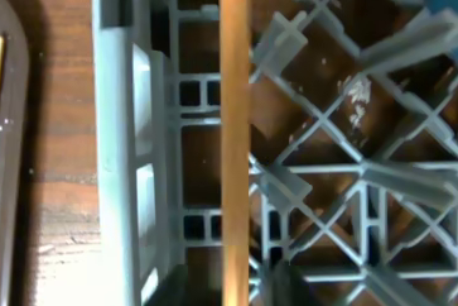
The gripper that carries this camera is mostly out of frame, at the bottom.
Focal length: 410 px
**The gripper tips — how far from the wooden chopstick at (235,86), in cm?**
About 4.8 centimeters.

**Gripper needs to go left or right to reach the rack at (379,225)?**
Right.

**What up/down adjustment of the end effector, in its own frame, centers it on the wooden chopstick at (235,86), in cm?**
Up: 4.7 centimeters.

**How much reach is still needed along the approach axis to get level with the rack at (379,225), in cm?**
About 10.1 centimeters.

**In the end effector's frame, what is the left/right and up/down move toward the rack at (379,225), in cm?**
Right: 7.8 centimeters, then down: 5.1 centimeters.

